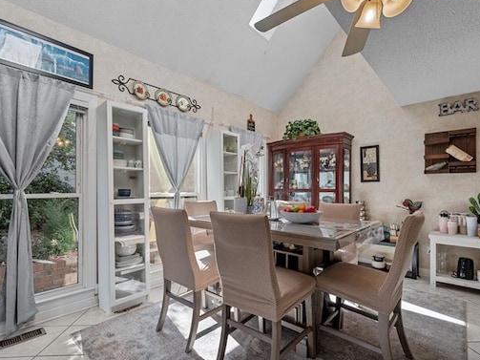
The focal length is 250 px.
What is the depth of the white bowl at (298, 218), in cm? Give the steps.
Edges: (280, 216), (320, 217)
Actual span ~ 29.1 cm
Span in pixels = sqrt((320 - 280)**2 + (217 - 216)**2) = 40 px
Depth = focal length * actual span / span in pixels = 250 * 29.1 / 40 = 181.9 cm
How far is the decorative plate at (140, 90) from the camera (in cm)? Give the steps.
Edges: (140, 82), (140, 99)
Actual span ~ 19.5 cm
Span in pixels = 99 - 82 = 17 px
Depth = focal length * actual span / span in pixels = 250 * 19.5 / 17 = 286.8 cm
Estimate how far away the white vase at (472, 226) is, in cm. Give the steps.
Edges: (471, 215), (472, 236)
Actual span ~ 23.5 cm
Span in pixels = sqrt((472 - 471)**2 + (236 - 215)**2) = 21 px
Depth = focal length * actual span / span in pixels = 250 * 23.5 / 21 = 279.8 cm
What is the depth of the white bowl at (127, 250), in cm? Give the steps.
Edges: (115, 250), (136, 250)
Actual span ~ 20.9 cm
Span in pixels = 136 - 115 = 21 px
Depth = focal length * actual span / span in pixels = 250 * 20.9 / 21 = 248.8 cm
